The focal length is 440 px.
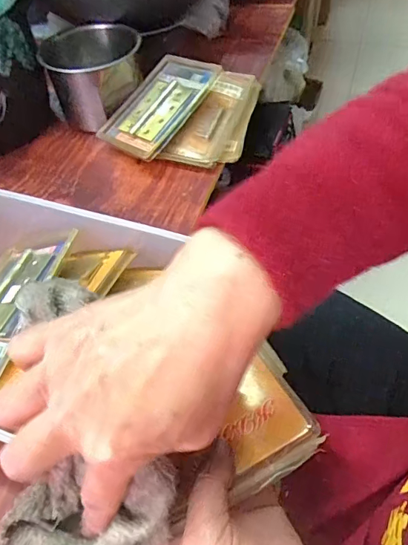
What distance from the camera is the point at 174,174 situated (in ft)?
2.010

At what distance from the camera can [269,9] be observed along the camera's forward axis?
89.6 cm

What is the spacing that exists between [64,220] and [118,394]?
31.5cm

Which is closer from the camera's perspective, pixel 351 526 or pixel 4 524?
pixel 4 524

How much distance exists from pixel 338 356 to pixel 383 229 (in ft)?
1.060

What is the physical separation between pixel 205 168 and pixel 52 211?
23.3 cm

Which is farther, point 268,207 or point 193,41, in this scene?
point 193,41

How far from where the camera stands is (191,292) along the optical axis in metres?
0.190

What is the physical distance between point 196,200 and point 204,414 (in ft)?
1.373

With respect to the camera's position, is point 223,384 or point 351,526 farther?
point 351,526

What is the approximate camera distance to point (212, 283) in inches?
7.37

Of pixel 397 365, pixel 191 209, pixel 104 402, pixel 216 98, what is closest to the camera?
pixel 104 402

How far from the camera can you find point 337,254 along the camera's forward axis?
0.196 m

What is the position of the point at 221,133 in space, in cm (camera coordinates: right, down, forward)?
(2.5, -20.3, 63.5)

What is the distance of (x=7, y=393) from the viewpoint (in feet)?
0.684

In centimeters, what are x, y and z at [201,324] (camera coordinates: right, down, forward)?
(-0.1, 2.2, 18.4)

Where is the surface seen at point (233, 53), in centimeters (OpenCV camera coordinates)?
(5.7, -42.7, 85.0)

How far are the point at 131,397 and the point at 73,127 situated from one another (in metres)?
0.636

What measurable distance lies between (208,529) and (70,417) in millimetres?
87

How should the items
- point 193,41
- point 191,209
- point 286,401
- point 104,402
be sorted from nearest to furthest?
point 104,402 → point 286,401 → point 191,209 → point 193,41

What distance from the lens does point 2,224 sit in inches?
20.09

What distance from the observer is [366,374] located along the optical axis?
486mm

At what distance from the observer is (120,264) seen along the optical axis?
442mm
